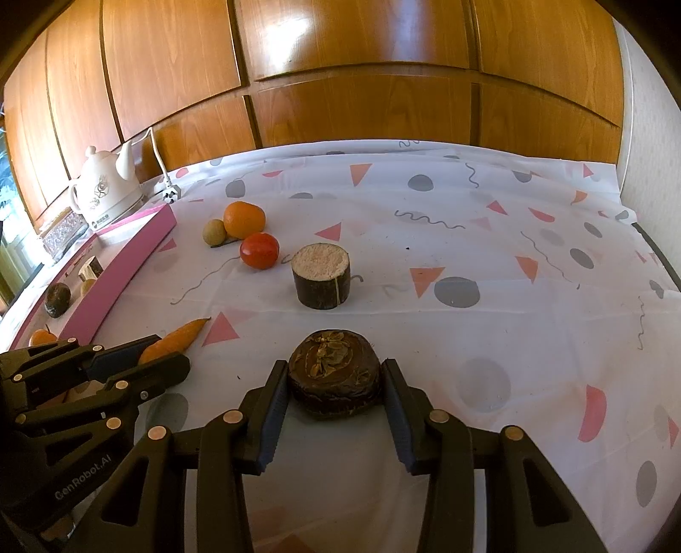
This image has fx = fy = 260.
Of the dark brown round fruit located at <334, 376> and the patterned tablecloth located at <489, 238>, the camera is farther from the patterned tablecloth.
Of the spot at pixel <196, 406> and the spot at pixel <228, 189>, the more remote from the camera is the spot at pixel <228, 189>.
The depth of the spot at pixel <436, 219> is 22.0 cm.
